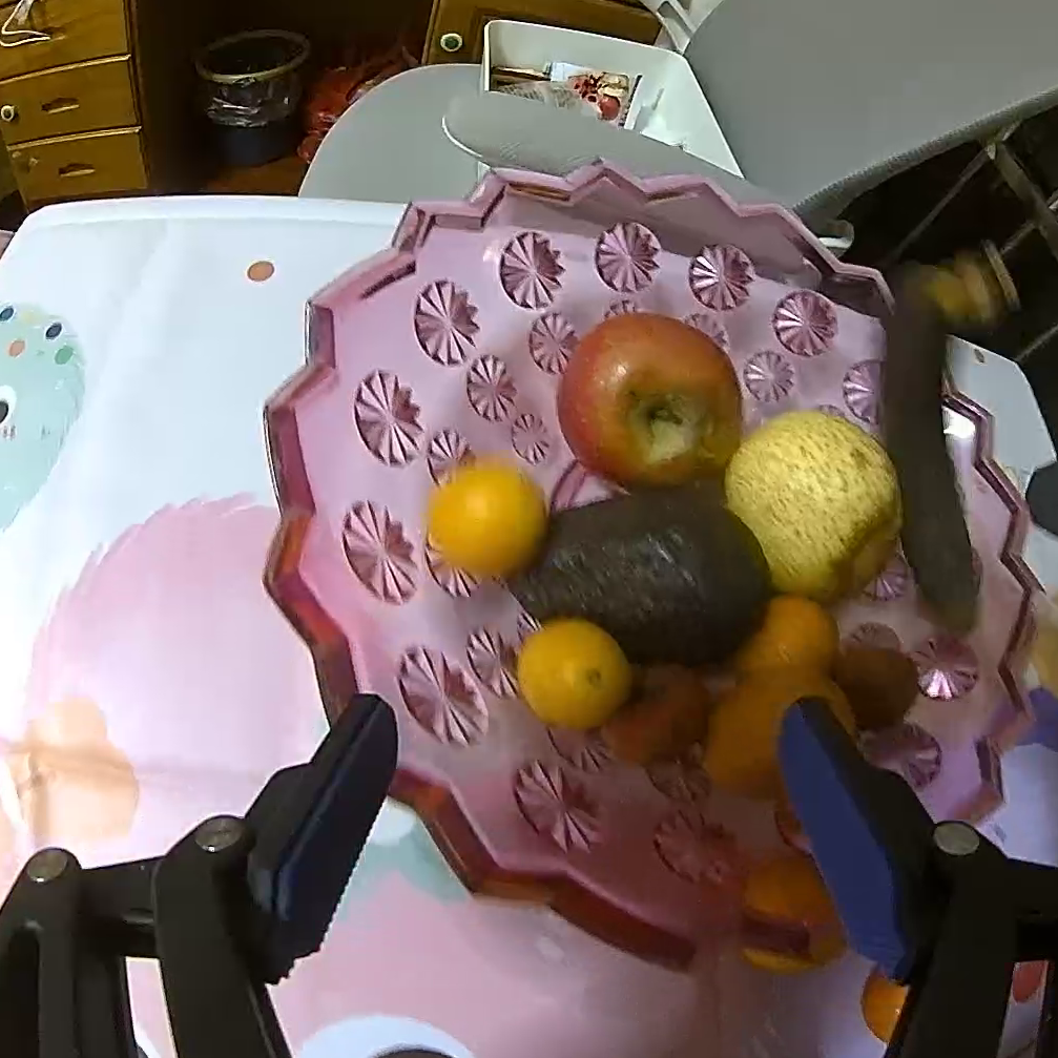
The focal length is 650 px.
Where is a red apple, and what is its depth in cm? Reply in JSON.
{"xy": [650, 398], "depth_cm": 20.5}
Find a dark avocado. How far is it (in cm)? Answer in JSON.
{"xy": [663, 569], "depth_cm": 18.6}
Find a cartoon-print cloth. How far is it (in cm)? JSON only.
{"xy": [85, 673], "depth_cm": 17.0}
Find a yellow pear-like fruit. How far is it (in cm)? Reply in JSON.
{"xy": [814, 489], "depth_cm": 19.5}
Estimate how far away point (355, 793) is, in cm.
9.3
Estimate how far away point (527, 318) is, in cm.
23.2
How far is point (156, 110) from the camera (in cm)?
77.9
